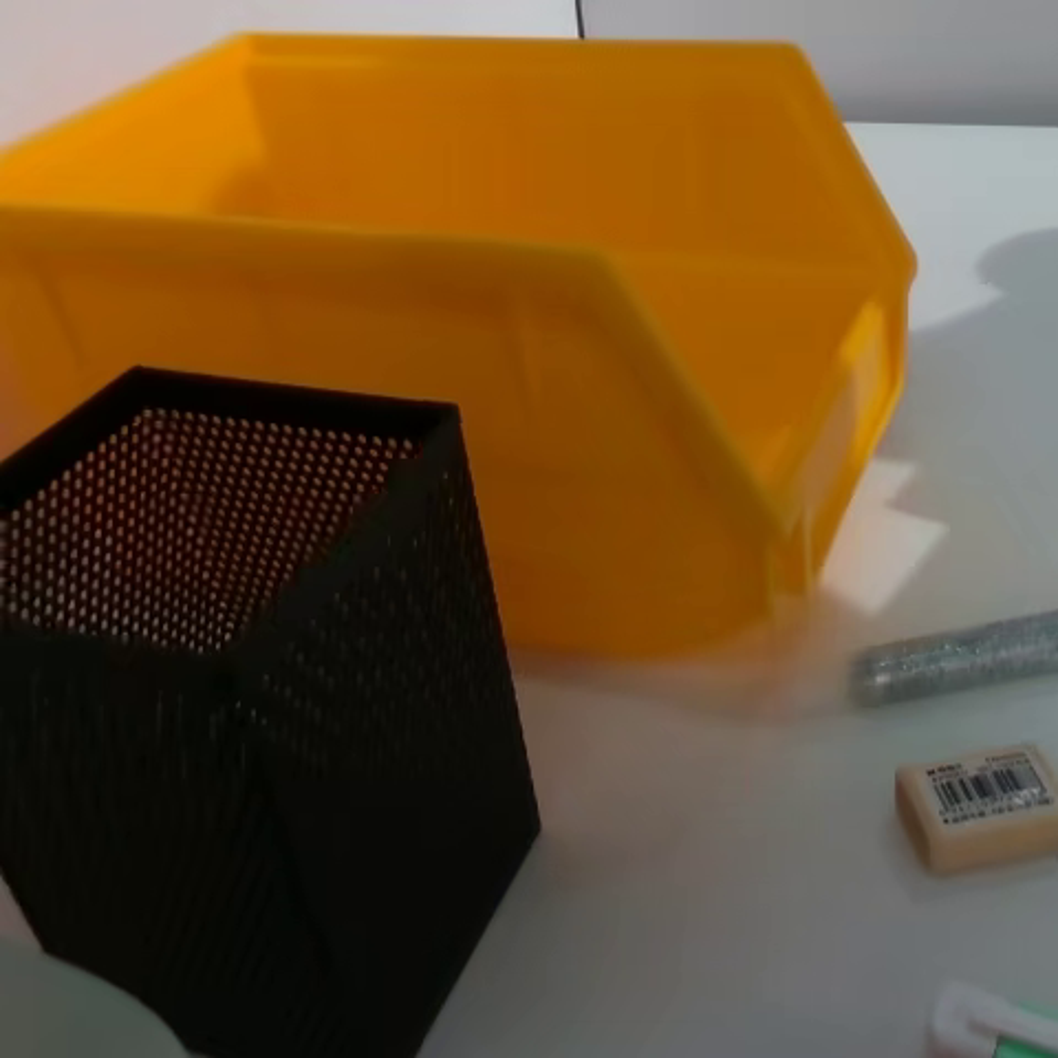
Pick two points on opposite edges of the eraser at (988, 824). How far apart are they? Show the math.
Real span ≈ 2.4 cm
Edges: (976, 754), (996, 865)
Span in the image = √((996 - 976)² + (865 - 754)²) = 113 px
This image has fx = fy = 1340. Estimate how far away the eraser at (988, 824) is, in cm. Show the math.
Distance = focal length × real span / span in the image = 1340 × 2.4 / 113 = 28.5 cm
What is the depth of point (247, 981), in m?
0.237
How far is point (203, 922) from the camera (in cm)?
22.9
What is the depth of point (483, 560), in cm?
25.4
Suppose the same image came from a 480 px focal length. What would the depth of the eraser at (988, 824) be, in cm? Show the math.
Distance = focal length × real span / span in the image = 480 × 2.4 / 113 = 10.2 cm
